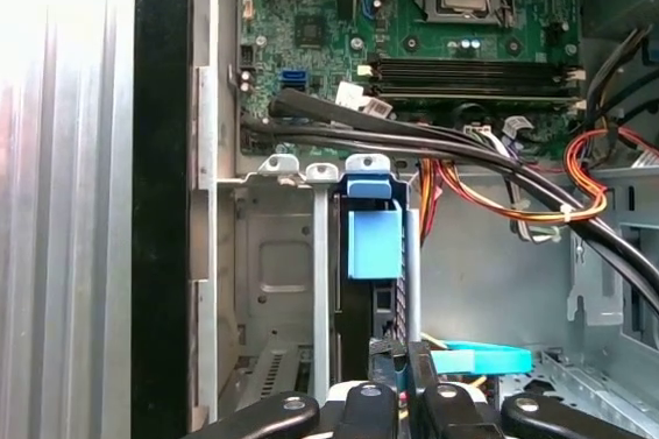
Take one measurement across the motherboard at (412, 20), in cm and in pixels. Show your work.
Real span ≈ 24.3 cm
Edge pixels: (241, 20), (578, 20)
Apparent span = 578 - 241 = 337 px
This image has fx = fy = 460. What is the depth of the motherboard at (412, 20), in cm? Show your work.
Distance from the camera = focal length * real span / apparent span = 460 * 24.3 / 337 = 33.2 cm
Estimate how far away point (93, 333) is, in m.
0.316
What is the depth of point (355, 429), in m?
0.091
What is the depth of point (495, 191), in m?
0.345
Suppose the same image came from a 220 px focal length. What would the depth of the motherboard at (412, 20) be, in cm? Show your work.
Distance from the camera = focal length * real span / apparent span = 220 * 24.3 / 337 = 15.9 cm
